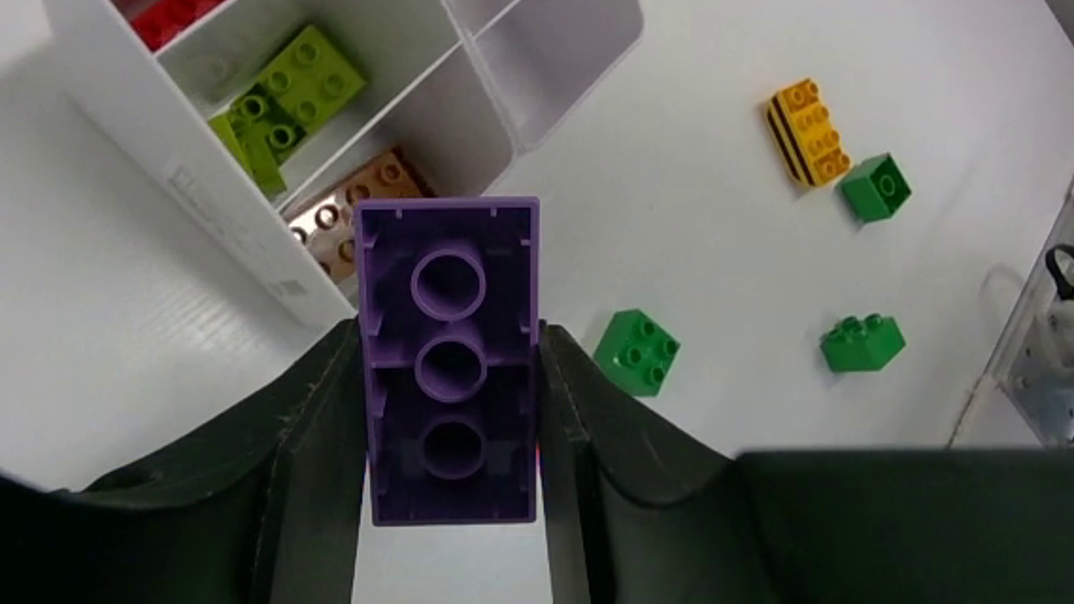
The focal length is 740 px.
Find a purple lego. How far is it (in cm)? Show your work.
Location: (448, 267)
Edge pixels: (446, 201), (446, 521)
Size in the image = 521 − 201 = 320 px
Actual size ≈ 5.9 cm
Distance from the camera = focal length × actual size / size in the image = 740 × 5.9 / 320 = 13.6 cm
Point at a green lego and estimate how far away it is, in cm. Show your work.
Location: (637, 352)
Edge pixels: (603, 336), (669, 369)
Size in the image = √((669 − 603)² + (369 − 336)²) = 74 px
Actual size ≈ 3.6 cm
Distance from the camera = focal length × actual size / size in the image = 740 × 3.6 / 74 = 36.0 cm
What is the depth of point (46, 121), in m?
0.279
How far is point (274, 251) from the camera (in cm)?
25.0
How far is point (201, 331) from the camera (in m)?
0.290
